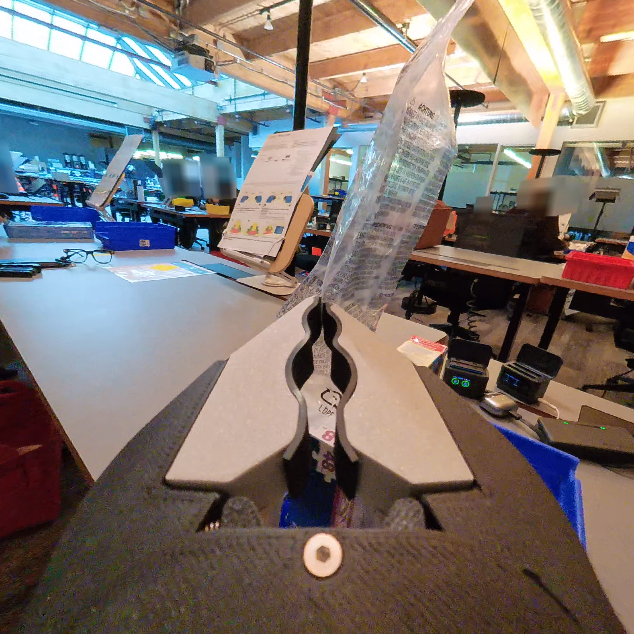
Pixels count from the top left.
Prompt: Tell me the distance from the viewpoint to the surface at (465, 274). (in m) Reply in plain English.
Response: Relative to the camera, the surface at (465, 274) sits at a depth of 1.888 m.

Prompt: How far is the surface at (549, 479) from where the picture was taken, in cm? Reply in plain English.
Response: From the viewpoint of this photo, the surface at (549, 479) is 31.4 cm away.

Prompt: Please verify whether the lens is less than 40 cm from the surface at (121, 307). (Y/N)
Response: N

